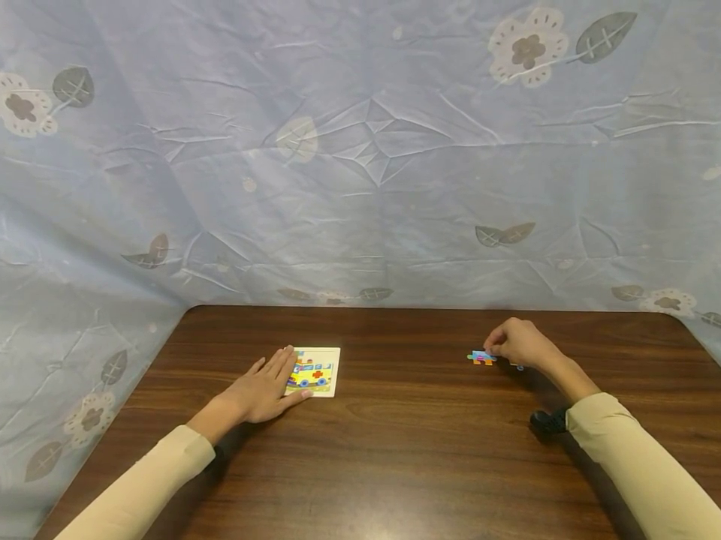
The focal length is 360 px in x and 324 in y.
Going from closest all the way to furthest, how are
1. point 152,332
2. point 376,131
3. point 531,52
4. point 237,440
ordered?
point 531,52 → point 376,131 → point 237,440 → point 152,332

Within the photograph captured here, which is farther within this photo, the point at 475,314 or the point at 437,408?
the point at 475,314

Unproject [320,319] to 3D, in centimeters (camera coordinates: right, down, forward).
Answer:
(-8.6, 11.8, 77.3)

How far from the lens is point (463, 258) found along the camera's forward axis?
2.100ft

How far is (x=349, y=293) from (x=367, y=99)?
41.2 cm

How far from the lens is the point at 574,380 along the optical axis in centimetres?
48.7

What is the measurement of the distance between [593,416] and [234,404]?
46.4 centimetres

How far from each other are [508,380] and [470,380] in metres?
0.06

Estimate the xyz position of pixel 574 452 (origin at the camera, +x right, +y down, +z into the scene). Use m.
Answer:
(0.300, 0.285, 0.520)

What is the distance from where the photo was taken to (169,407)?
1.992 ft

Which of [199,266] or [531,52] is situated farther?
[199,266]

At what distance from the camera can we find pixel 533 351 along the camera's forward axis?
1.789 ft

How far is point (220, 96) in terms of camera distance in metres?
0.45

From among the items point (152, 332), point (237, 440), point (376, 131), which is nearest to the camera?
point (376, 131)

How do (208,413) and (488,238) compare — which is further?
(488,238)

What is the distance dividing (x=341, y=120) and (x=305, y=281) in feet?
1.15

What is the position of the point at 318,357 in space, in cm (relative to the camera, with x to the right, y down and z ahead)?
(-8.0, 18.1, 67.6)

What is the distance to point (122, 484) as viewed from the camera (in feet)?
1.24

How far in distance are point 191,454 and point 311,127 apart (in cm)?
47.4

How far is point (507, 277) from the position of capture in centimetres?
67.3

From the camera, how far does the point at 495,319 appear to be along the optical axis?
2.423 feet

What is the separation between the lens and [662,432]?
1.760ft

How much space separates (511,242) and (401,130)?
0.917 ft
